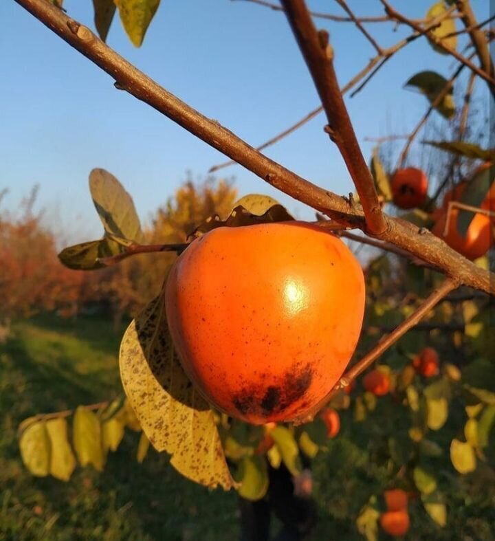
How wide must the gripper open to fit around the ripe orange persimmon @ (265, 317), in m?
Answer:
Maybe 0.073 meters.
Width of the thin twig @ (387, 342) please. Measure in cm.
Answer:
Something like 0.4 centimeters.
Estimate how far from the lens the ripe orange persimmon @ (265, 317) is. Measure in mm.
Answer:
About 299 millimeters from the camera.
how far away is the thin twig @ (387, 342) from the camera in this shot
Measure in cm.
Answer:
About 31.9 centimeters from the camera.
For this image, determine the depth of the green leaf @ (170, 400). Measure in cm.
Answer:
Somewhere near 35.9 centimeters.
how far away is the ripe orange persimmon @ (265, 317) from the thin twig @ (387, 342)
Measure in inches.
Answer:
That's roughly 2.0 inches.
